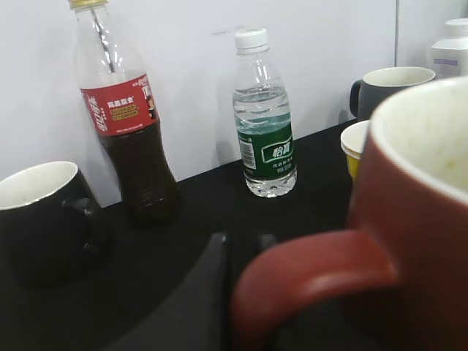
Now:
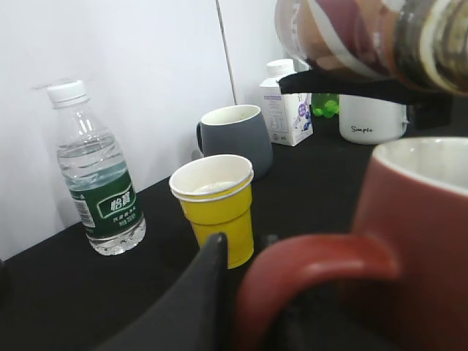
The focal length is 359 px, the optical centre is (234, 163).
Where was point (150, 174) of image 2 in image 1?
[297, 128]
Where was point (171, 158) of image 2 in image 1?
[319, 115]
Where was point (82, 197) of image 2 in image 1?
[249, 140]
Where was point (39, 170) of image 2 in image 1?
[208, 110]
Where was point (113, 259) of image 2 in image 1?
[265, 201]
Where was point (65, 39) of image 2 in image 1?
out of view
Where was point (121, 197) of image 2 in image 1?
[282, 145]
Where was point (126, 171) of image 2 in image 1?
[290, 122]
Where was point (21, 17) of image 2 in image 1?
out of view
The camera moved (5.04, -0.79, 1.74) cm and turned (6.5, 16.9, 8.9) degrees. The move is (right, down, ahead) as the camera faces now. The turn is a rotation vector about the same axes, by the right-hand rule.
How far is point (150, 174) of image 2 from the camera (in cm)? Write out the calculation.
Same point in image 1: (297, 128)
Lens distortion: small
Without the rotation = (297, 128) rotated by (-6.5, -16.9, -8.9) degrees = (188, 168)
Disparity in x = 188 - 150 = 38 px
Pixels from centre = 188 - 234 = -46 px
Depth = (focal length * move right - pixels from centre * move ahead) / disparity = (359 * 5.04 - (-46) * 1.74) / 38 = (1809.36 - (-80.04)) / 38 = 1889.4 / 38 = 49.7 cm
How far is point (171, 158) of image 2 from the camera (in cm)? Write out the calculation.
Same point in image 1: (319, 115)
Lens distortion: small
Without the rotation = (319, 115) rotated by (-6.5, -16.9, -8.9) degrees = (207, 153)
Disparity in x = 207 - 171 = 36 px
Pixels from centre = 207 - 234 = -27 px
Depth = (focal length * move right - pixels from centre * move ahead) / disparity = (359 * 5.04 - (-27) * 1.74) / 36 = (1809.36 - (-46.98)) / 36 = 1856.34 / 36 = 51.6 cm
